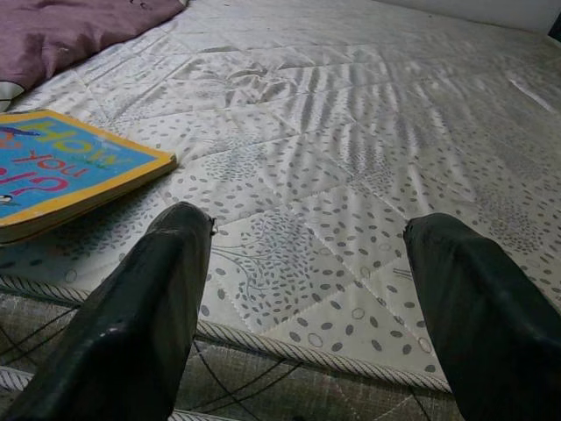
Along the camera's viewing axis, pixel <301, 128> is 45.8 centimeters out.
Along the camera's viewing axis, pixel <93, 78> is 47.4 centimeters out.
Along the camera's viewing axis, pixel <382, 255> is 31.0 centimeters out.
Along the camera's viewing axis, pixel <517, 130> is 58.5 centimeters out.
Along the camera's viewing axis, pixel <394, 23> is 101.0 centimeters out.
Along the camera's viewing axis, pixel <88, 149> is 32.8 centimeters out.
